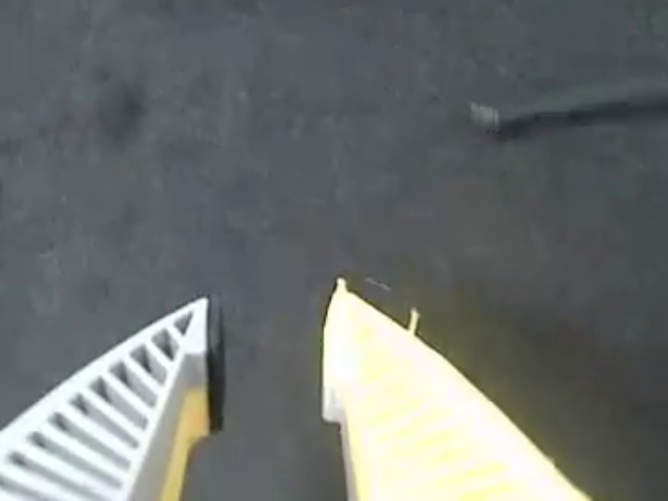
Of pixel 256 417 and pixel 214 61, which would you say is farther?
pixel 214 61

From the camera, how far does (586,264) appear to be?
158mm

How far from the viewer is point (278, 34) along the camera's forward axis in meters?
0.179

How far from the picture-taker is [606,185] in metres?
0.162

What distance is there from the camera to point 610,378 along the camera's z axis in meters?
0.153

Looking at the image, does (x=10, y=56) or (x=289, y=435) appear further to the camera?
(x=10, y=56)

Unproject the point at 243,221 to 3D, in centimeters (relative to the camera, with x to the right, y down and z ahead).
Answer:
(-1.8, -0.6, 16.8)

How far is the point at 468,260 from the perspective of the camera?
16.1 centimetres

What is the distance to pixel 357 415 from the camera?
0.354 feet

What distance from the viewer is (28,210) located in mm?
175

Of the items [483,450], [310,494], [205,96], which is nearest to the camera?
[483,450]

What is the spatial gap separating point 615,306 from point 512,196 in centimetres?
2.7

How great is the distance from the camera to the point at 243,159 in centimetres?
17.2

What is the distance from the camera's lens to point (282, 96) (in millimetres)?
175

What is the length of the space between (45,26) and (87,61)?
15 millimetres

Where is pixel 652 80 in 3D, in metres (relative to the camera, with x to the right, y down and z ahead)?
(0.060, -0.033, 0.165)

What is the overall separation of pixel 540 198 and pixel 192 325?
0.077 metres

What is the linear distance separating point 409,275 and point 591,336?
0.109ft

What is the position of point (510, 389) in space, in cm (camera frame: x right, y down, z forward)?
(3.1, 2.4, 15.4)

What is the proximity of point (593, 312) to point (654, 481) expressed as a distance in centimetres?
2.9

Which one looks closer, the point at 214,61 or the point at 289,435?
the point at 289,435

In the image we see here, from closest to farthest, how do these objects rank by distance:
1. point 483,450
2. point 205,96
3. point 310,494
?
1. point 483,450
2. point 310,494
3. point 205,96
